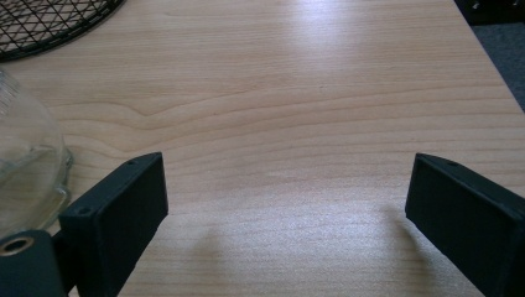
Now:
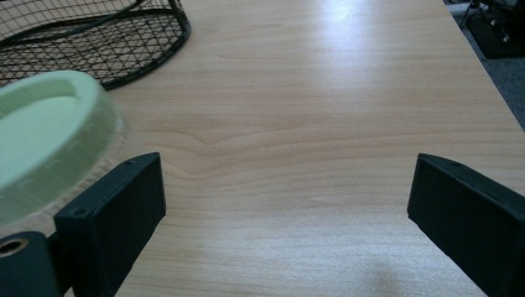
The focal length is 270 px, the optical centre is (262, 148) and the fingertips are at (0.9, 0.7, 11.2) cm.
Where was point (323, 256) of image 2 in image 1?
[280, 243]
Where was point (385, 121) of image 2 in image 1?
[354, 80]
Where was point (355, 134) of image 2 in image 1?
[320, 96]
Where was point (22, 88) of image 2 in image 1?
out of view
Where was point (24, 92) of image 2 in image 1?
out of view
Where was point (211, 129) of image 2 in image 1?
[151, 97]
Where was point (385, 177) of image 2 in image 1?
[353, 144]
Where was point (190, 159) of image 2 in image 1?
[124, 134]
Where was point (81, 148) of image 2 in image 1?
out of view
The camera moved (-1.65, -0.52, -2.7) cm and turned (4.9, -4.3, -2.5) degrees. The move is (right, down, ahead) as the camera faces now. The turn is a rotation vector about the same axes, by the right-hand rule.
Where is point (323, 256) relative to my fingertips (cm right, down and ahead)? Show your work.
In image 1: (280, 243)
Lens distortion: small
With the camera's turn undone = (280, 243) rotated by (-4.9, 4.3, 2.5) degrees = (297, 272)
Parallax in x = 297 - 323 = -26 px
Pixels from centre = 297 - 262 = 35 px
Depth = (focal length · move right - pixels from centre · move ahead) / parallax = (270 · (-1.65) - 35 · (-2.7)) / (-26) = (-445.5 - (-94.5)) / (-26) = -351 / (-26) = 13.5 cm
Right of the camera = (x - centre x) · depth / focal length = (323 - 262) · 13.5 / 270 = 3.0 cm
Down from the camera = (y - centre y) · depth / focal length = (256 - 148) · 13.5 / 270 = 5.4 cm
Offset = (right, down, depth) - fingertips = (3.0, 5.4, 13.5) - (0.9, 0.7, 11.2) = (2.1, 4.7, 2.3) cm
Is that point where the fingertips would close? no
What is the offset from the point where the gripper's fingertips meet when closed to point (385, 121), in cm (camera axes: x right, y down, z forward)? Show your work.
In image 1: (354, 80)
Lens distortion: small
With the camera's turn undone = (354, 80) rotated by (-4.9, 4.3, 2.5) degrees = (378, 107)
Parallax in y = 107 - 121 = -14 px
Pixels from centre = 107 - 148 = -41 px
Depth = (focal length · move down - pixels from centre · move ahead) / parallax = (270 · (-0.52) - (-41) · (-2.7)) / (-14) = (-140.4 - 110.7) / (-14) = -251.1 / (-14) = 17.9 cm
Right of the camera = (x - centre x) · depth / focal length = (385 - 262) · 17.9 / 270 = 8.2 cm
Down from the camera = (y - centre y) · depth / focal length = (121 - 148) · 17.9 / 270 = -1.8 cm
Offset = (right, down, depth) - fingertips = (8.2, -1.8, 17.9) - (0.9, 0.7, 11.2) = (7.3, -2.5, 6.7) cm
Is that point where the fingertips would close? no
